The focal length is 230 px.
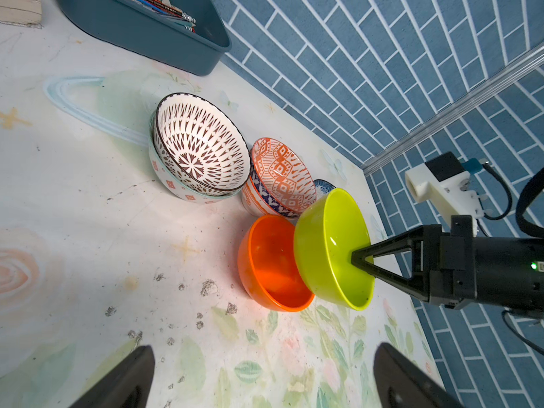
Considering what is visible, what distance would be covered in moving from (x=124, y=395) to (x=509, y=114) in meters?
0.918

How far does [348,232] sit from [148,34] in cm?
36.5

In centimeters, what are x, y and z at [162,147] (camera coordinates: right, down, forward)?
(-10.2, -4.8, 21.0)

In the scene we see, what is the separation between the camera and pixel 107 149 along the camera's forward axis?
0.242m

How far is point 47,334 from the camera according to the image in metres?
0.150

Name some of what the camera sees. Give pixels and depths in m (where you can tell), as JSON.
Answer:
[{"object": "floral mat", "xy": [170, 339], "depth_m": 0.200}, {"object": "orange-white patterned bowl", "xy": [278, 176], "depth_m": 0.364}, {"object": "green bowl", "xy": [329, 247]}, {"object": "white lattice bowl", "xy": [200, 145], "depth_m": 0.296}, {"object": "orange bowl", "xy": [268, 265], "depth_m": 0.290}]

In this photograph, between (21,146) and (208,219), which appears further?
(208,219)

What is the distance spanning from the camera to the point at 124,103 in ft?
0.929

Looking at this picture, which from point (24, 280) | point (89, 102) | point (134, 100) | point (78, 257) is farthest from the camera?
point (134, 100)

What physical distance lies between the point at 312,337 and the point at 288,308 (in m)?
0.122

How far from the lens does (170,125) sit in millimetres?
259

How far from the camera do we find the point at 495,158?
0.635 metres

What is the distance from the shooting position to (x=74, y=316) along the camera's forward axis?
0.164 metres

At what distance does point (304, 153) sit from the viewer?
588mm

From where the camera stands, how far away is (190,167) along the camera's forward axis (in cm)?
27.7

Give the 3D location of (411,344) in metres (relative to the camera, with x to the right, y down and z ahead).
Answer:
(0.321, 0.304, 0.521)

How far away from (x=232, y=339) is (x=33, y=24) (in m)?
0.388

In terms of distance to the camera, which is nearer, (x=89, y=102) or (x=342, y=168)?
(x=89, y=102)
